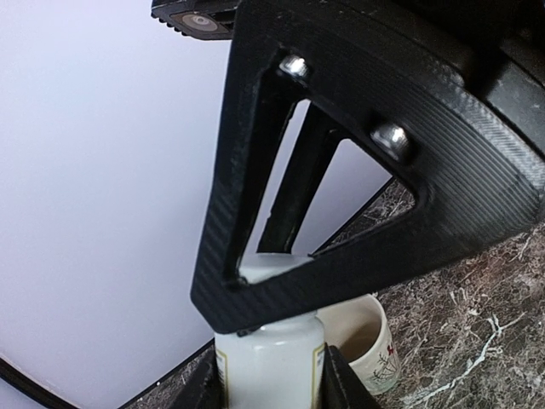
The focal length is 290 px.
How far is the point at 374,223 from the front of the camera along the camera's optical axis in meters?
0.562

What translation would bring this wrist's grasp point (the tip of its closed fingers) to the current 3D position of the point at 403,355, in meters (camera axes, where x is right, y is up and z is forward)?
(0.183, -0.148, 0.236)

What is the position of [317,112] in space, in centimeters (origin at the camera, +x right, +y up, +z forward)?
(1.7, 3.2, 9.4)

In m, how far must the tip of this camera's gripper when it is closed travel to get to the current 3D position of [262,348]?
0.029

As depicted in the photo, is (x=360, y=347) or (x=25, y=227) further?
(x=25, y=227)

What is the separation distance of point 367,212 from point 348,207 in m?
0.046

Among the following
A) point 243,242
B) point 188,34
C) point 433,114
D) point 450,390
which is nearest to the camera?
point 433,114

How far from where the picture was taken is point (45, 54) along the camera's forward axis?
0.327 m

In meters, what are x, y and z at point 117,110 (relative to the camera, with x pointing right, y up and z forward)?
(-0.233, 0.150, 0.402)

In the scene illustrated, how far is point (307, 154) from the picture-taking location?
3.80 inches

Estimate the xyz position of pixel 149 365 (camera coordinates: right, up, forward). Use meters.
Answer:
(-0.248, -0.339, 0.527)

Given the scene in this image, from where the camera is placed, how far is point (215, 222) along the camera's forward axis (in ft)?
0.223

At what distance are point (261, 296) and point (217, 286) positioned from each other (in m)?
0.013

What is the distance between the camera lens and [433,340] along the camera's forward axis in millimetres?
318

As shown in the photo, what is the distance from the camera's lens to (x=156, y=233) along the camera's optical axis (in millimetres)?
476

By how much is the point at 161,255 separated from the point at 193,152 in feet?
0.612

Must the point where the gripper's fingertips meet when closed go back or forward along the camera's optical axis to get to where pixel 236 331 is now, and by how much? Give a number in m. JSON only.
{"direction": "back", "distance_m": 0.023}

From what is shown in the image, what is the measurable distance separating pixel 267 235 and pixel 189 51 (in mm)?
434

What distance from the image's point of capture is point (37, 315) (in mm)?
410

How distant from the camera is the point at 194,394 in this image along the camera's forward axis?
66 mm

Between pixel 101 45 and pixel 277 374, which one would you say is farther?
pixel 101 45

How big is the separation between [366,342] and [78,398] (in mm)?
636

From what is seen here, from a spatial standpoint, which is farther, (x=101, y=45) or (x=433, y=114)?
(x=101, y=45)

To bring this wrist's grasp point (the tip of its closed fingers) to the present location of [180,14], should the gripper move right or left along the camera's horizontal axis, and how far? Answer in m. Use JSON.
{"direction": "left", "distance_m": 0.035}

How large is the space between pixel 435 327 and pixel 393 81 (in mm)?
410

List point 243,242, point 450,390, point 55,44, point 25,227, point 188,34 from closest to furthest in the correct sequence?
point 243,242
point 188,34
point 450,390
point 55,44
point 25,227

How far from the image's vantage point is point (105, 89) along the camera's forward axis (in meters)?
0.385
